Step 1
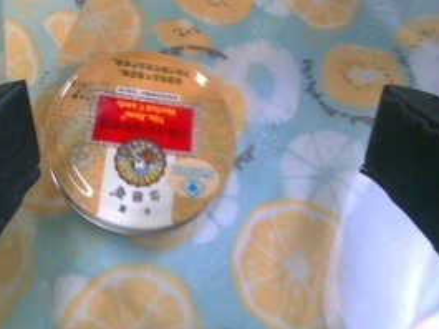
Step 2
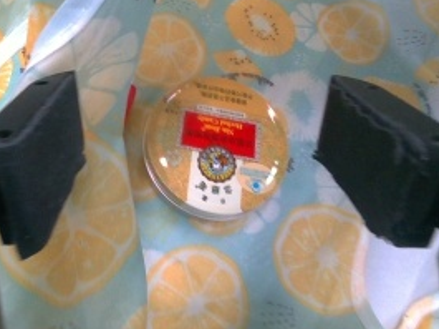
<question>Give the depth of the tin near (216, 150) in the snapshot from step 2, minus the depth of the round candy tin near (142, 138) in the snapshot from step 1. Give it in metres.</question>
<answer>0.038 m.</answer>
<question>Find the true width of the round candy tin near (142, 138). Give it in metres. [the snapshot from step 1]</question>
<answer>0.068 m.</answer>
